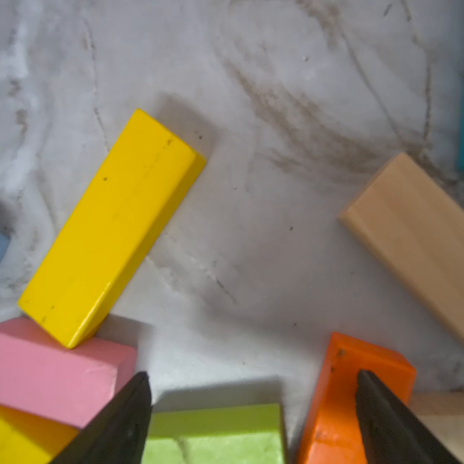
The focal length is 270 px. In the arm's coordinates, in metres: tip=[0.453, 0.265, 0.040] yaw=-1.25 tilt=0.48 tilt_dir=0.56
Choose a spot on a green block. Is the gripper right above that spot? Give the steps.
Green block: pixel (213, 438)
Where the gripper would land: (262, 359)
Error right in the image: about -0.017 m
Error up in the image: about -0.024 m
Image right, in the arm's axes = (cos(yaw), sin(yaw)) = (cos(-1.25), sin(-1.25)) = (0.315, -0.949)
Image up, in the arm's axes = (-sin(yaw), cos(yaw)) = (0.949, 0.315)
Move = error right * image right + error up * image up = -0.017 * (0.315, -0.949) + (-0.024) * (0.949, 0.315) = (-0.028, 0.009) m
New position = tip + move = (0.453, 0.265) + (-0.028, 0.009) = (0.425, 0.274) m
Length of the move = sqrt((-0.028)^2 + 0.009^2) = 0.029 m
Lined up (within 0.02 m)? 0.029 >= 0.02, so no
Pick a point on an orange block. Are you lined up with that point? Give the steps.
Orange block: pixel (334, 404)
Where the gripper would land: (262, 359)
Error right in the image: about 0.028 m
Error up in the image: about -0.008 m
Image right, in the arm's axes = (cos(yaw), sin(yaw)) = (cos(-1.25), sin(-1.25)) = (0.315, -0.949)
Image up, in the arm's axes = (-sin(yaw), cos(yaw)) = (0.949, 0.315)
Move = error right * image right + error up * image up = 0.028 * (0.315, -0.949) + (-0.008) * (0.949, 0.315) = (0.001, -0.029) m
New position = tip + move = (0.453, 0.265) + (0.001, -0.029) = (0.454, 0.236) m
Length of the move = sqrt(0.001^2 + (-0.029)^2) = 0.029 m
Lined up (within 0.02 m)? 0.029 >= 0.02, so no
